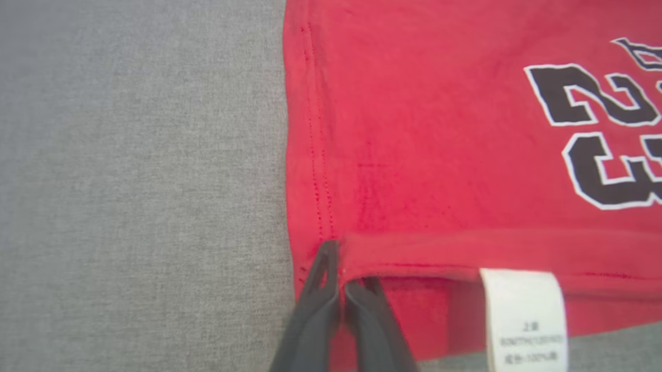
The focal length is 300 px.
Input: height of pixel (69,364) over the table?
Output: 0.0 centimetres
